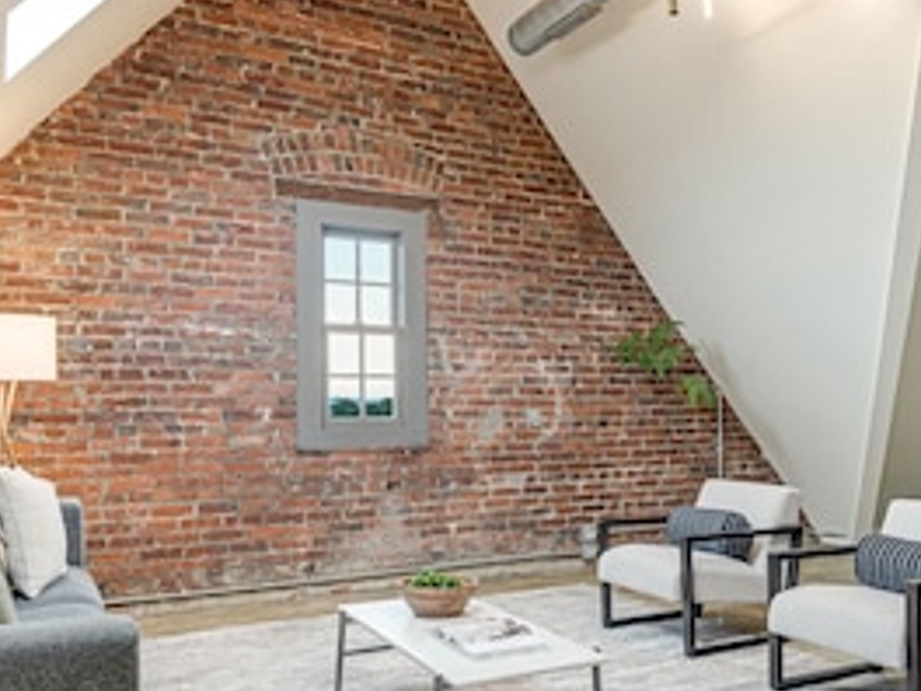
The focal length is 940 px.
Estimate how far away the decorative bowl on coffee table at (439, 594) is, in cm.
328.7
